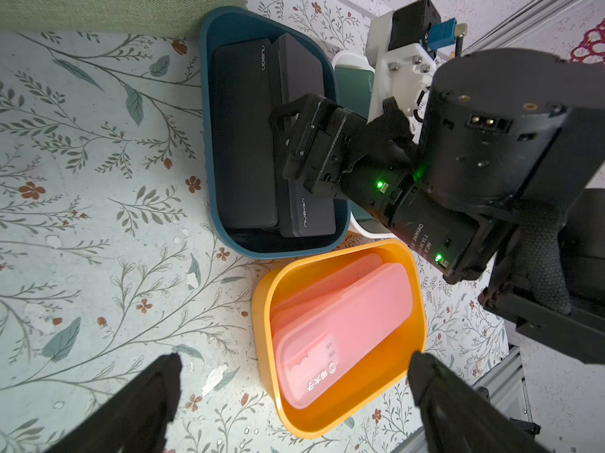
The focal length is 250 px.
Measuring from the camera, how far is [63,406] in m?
0.21

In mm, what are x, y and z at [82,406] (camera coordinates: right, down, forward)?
(-183, 141, 212)

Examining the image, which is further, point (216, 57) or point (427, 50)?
point (216, 57)

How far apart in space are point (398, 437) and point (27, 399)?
0.46 m

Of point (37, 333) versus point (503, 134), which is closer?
point (503, 134)

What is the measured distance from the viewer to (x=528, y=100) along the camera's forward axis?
98 mm

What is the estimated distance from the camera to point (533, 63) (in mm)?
110

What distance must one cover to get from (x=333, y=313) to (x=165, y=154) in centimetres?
24.3

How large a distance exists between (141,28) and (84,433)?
31.7cm

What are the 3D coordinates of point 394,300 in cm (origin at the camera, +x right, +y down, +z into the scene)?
(12.3, 9.3, 34.0)

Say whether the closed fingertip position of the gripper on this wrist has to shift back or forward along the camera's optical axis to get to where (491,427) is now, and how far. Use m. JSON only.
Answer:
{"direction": "back", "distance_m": 0.040}

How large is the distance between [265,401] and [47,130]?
0.33 metres

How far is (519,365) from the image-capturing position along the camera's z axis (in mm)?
673

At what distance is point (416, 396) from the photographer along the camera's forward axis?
0.274 feet

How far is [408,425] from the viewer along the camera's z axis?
0.42 metres

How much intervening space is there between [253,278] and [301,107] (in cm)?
18.8

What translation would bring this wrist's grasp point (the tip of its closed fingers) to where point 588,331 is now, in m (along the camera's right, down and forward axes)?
(0.127, -0.006, 0.017)

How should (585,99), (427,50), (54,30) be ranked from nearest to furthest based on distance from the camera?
(585,99) → (427,50) → (54,30)

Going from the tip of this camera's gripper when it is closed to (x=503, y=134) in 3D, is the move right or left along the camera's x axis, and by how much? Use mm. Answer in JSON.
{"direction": "right", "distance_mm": 80}

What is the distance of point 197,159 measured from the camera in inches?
11.18

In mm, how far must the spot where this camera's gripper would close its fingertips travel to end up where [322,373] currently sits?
198

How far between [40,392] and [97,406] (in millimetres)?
42

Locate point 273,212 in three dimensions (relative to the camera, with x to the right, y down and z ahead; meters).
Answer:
(-0.031, -0.014, 0.264)

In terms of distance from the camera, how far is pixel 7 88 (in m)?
0.21

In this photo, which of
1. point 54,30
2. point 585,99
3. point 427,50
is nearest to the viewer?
point 585,99

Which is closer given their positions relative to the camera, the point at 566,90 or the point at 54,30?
the point at 566,90

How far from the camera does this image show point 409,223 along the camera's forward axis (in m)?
0.16
